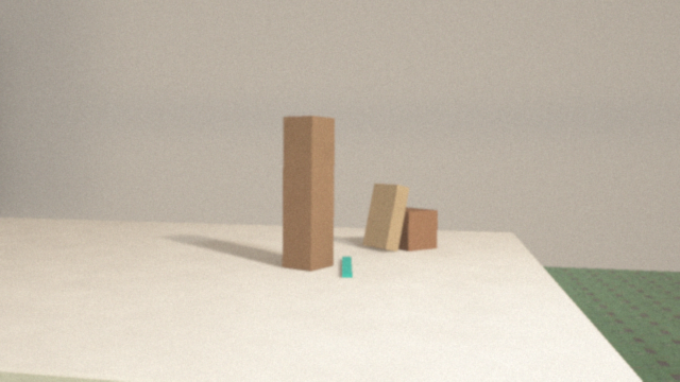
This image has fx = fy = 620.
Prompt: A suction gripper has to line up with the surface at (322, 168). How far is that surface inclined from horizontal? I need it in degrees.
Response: 90°

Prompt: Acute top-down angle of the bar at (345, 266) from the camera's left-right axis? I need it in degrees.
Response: 90°

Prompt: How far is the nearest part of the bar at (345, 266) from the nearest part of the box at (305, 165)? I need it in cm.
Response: 0.9 cm

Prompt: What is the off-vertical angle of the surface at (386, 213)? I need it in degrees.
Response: 13°

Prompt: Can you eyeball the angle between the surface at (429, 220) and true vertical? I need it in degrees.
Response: 0°

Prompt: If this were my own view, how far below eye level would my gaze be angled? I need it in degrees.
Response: 3°

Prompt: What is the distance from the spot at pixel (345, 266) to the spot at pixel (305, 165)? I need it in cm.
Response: 11.1 cm

